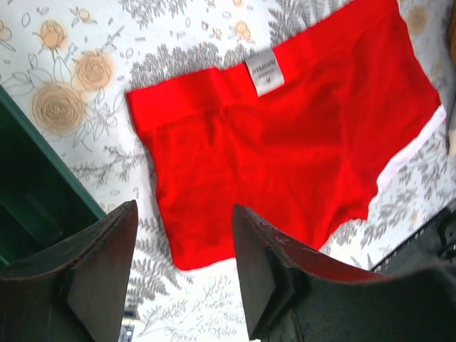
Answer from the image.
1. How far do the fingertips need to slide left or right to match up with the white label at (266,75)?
Right 7.5 centimeters
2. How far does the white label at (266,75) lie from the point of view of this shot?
29.1 centimeters
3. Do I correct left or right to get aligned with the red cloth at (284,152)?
Right
